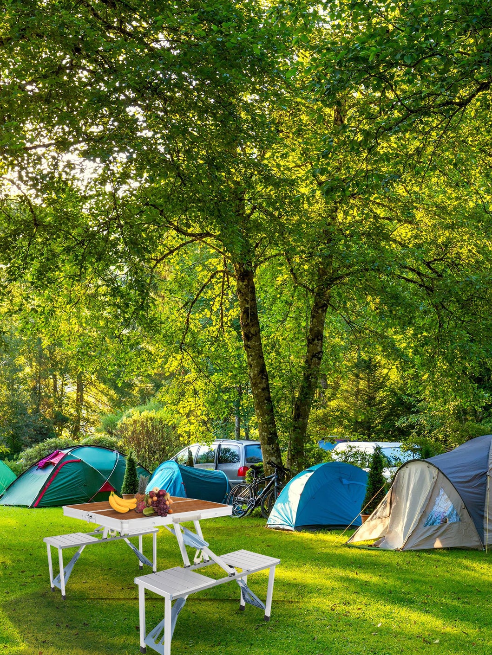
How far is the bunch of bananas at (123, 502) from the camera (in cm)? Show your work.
Opposite edges: (108, 499), (136, 507)
Actual span ≈ 30.2 cm
Apparent span = √((136 − 108)² + (507 − 499)²) = 29 px
Focal length ≈ 570 px
Depth = focal length × actual span / apparent span = 570 × 30.2 / 29 = 593.6 cm
